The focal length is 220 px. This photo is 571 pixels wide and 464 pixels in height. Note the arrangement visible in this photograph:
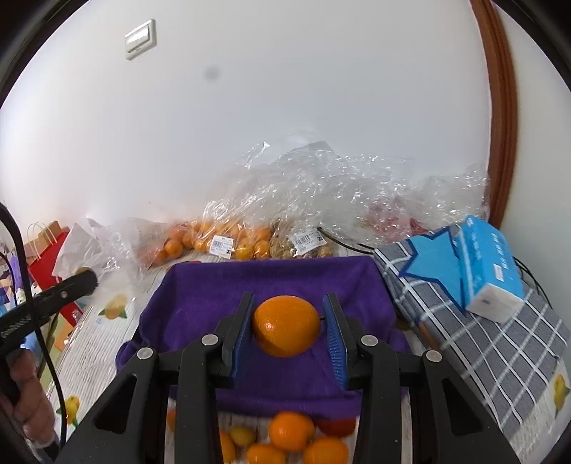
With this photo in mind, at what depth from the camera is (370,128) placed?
1.196 ft

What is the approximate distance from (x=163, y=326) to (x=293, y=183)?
0.336m

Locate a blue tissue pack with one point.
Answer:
(489, 264)

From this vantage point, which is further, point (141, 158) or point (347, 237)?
point (141, 158)

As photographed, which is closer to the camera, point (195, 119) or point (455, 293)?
point (455, 293)

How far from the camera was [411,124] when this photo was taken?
1.137 ft

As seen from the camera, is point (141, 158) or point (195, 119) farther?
point (141, 158)

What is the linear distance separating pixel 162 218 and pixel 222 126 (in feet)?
0.927

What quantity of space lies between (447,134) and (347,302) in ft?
1.367

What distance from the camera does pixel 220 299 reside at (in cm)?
31.6

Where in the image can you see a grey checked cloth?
(500,343)

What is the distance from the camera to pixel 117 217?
1.664 feet

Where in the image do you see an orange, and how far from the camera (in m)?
(286, 326), 0.094 m

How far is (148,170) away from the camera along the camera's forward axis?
42.9 centimetres

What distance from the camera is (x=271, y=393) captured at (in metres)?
0.193

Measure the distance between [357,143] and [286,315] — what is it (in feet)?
1.277

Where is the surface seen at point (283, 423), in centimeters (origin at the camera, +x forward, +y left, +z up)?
(14.3, 0.5, -15.6)

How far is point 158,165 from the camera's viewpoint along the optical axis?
0.422 m

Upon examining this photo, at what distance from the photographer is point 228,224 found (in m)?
0.416

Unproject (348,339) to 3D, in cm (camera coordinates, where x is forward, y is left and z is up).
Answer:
(7.9, -2.3, -3.8)
